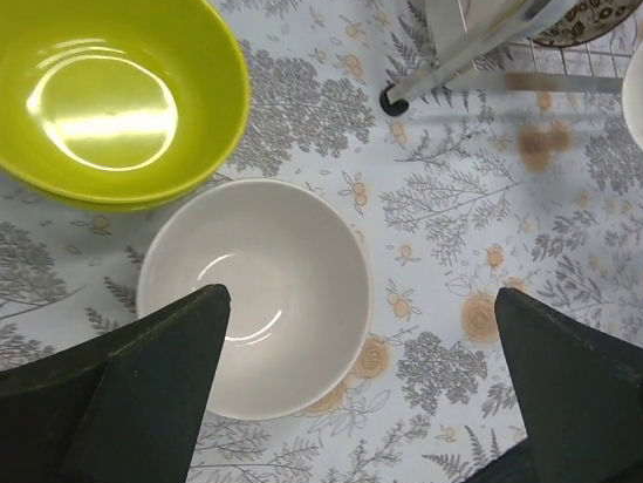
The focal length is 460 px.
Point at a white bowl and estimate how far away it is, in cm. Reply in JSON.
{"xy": [259, 237], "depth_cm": 27.9}
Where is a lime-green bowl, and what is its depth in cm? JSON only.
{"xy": [125, 80], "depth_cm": 22.6}
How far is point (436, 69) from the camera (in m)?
0.294
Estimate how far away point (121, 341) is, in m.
0.095
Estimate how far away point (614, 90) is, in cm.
40.3
